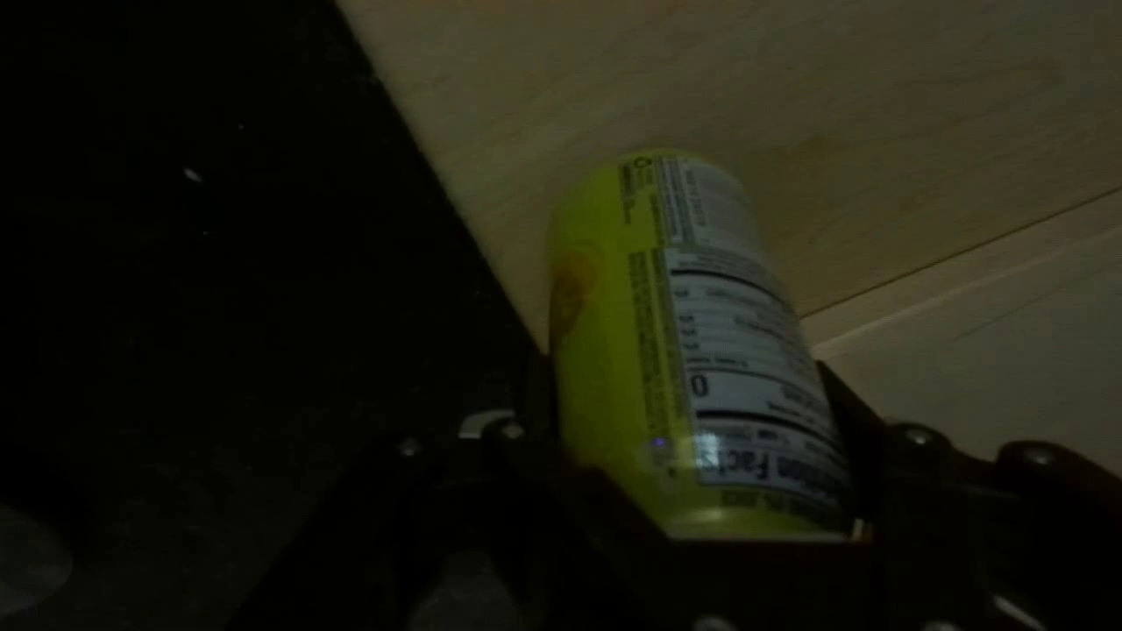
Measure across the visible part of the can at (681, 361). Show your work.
Actual span ≈ 5.7 cm
Edges: (558, 404), (797, 322)
Span in the image = sqrt((797 - 558)^2 + (404 - 322)^2) = 253 px
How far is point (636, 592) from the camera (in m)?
0.074
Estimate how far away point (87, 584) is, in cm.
29.6
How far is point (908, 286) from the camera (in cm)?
25.9
